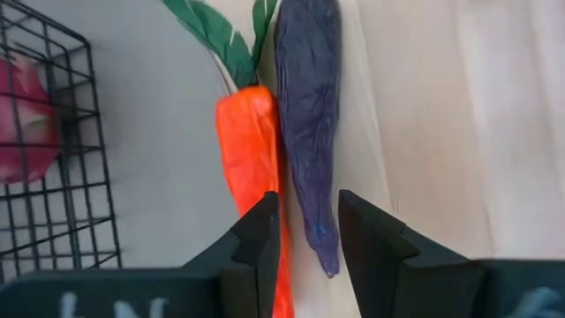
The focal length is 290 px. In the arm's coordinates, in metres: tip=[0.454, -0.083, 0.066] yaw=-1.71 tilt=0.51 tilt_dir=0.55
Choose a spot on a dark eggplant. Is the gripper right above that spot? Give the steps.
Dark eggplant: at (308, 115)
Going straight down, the gripper lands at: (329, 196)
Error right in the image ≈ -0.009 m
Error up in the image ≈ 0.042 m
Image right, in the arm's axes = (cos(yaw), sin(yaw)) = (cos(-1.71), sin(-1.71)) = (-0.139, -0.990)
Image up, in the arm's axes = (-sin(yaw), cos(yaw)) = (0.990, -0.139)
Move = error right × image right + error up × image up = -0.009 × (-0.139, -0.990) + 0.042 × (0.990, -0.139) = (0.043, 0.003) m
Target = tip + move = (0.454, -0.083) + (0.043, 0.003) = (0.497, -0.080) m
Length of the move = √(0.043² + 0.003²) = 0.043 m
Lined up (within 0.02 m)? 0.043 ≥ 0.02, so no
